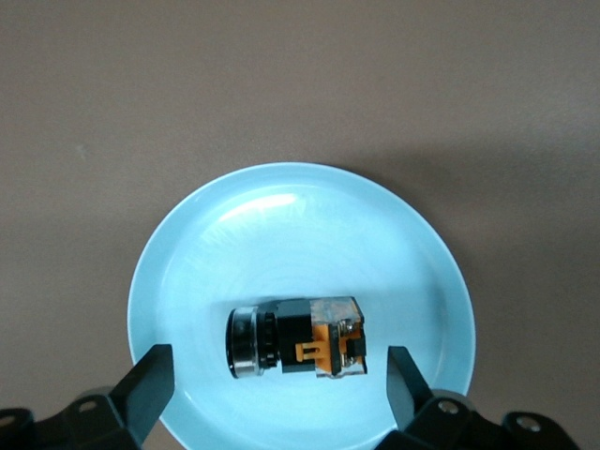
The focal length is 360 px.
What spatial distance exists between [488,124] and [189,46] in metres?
0.16

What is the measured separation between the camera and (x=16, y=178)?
22.1 cm

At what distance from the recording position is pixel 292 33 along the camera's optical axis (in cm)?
18.9

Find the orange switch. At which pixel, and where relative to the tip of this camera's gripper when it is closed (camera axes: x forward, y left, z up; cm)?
(298, 337), offset (0.6, -0.8, 1.1)

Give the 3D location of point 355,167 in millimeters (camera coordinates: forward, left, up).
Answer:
(194, -28, 33)

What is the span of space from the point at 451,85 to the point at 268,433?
0.714 feet

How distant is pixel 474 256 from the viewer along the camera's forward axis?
0.627ft

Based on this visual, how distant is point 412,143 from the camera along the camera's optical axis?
0.617 ft

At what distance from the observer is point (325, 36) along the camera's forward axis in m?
0.19

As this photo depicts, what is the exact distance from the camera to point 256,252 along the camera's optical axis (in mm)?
199

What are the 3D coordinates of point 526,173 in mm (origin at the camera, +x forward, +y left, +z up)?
(183, -113, 28)

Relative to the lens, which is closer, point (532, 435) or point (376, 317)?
point (532, 435)

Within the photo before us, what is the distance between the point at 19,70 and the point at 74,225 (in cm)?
9.5

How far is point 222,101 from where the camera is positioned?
0.651 ft

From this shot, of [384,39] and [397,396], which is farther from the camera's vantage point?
[384,39]

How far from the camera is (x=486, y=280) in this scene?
19.2 centimetres

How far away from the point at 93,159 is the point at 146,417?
154 millimetres

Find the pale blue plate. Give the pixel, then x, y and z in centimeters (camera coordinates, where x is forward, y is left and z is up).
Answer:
[234,225], at (19.7, 3.7, 0.2)

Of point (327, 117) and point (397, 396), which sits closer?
point (397, 396)
